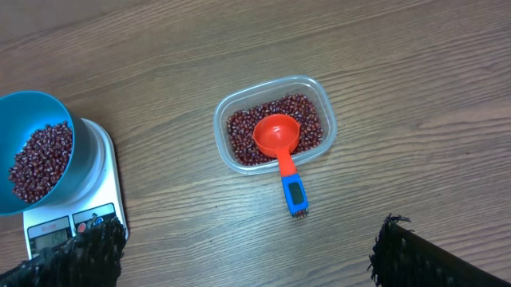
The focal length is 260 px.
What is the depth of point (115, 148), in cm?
43.9
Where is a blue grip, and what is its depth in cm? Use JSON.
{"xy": [295, 194], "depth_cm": 29.6}
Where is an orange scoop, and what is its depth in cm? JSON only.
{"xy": [275, 135], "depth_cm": 38.1}
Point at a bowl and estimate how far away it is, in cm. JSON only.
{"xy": [33, 110], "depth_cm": 39.0}
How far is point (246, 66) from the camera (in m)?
0.453
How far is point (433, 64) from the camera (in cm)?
42.0
